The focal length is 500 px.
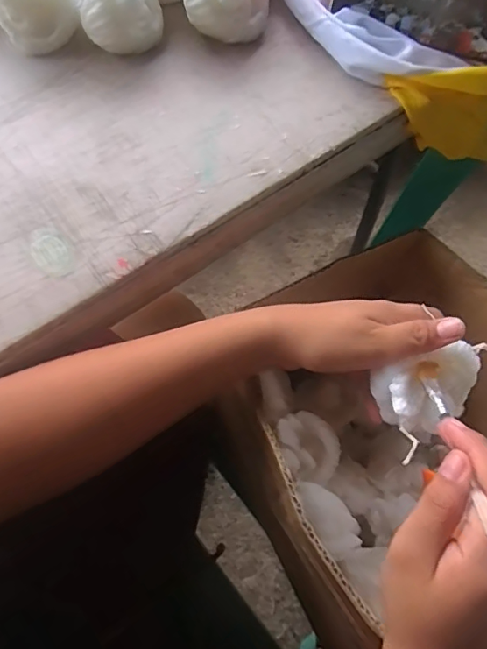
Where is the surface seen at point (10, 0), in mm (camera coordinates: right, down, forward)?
(-180, -250, 366)

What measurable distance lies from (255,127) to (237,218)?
0.079 meters

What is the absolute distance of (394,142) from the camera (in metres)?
0.412

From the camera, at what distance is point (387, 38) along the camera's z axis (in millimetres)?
385

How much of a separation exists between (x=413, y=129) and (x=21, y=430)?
373 mm

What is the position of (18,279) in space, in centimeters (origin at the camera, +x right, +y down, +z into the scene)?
(-14.8, -3.0, 32.8)

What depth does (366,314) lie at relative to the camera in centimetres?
32.2

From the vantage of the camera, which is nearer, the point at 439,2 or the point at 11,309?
the point at 11,309

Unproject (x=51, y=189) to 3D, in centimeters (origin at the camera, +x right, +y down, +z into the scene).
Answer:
(-13.7, -9.7, 35.1)

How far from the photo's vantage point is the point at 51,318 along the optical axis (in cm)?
32.2

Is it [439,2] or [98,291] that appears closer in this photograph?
[98,291]

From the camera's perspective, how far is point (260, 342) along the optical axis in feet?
1.059

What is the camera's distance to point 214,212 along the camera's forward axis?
34.9cm

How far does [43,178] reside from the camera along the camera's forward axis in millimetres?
354

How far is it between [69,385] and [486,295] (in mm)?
341

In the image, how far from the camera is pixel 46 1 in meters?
0.369

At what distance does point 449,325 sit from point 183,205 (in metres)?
0.196

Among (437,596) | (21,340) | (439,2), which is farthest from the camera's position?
(439,2)

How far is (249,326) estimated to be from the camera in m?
0.324

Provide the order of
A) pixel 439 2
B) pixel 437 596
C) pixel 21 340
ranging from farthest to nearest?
pixel 439 2
pixel 21 340
pixel 437 596

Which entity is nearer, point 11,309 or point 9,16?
point 11,309

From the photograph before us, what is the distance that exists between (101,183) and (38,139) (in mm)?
64

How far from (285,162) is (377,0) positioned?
16.7 cm
